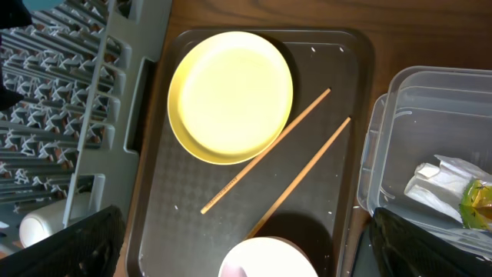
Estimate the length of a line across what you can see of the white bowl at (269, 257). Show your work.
Physical size ≈ 9.2 cm
Opposite edges: (225, 256), (306, 256)
Apparent size = 306 − 225 = 81 px
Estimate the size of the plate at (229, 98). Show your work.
Physical size ≈ 18.5 cm
Opposite edges: (230, 31), (230, 163)
Apparent size = 163 − 31 = 132 px
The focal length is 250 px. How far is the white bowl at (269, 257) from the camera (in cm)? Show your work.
Depth = focal length × physical size / apparent size = 250 × 9.2 / 81 = 28.4 cm
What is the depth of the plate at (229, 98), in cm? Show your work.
Depth = focal length × physical size / apparent size = 250 × 18.5 / 132 = 35.0 cm
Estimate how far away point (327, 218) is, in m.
0.30
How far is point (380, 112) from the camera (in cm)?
29.1
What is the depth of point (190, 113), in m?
0.38
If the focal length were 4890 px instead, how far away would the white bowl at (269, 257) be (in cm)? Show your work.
Depth = focal length × physical size / apparent size = 4890 × 9.2 / 81 = 555.4 cm
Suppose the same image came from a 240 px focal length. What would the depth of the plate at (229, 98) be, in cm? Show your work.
Depth = focal length × physical size / apparent size = 240 × 18.5 / 132 = 33.6 cm
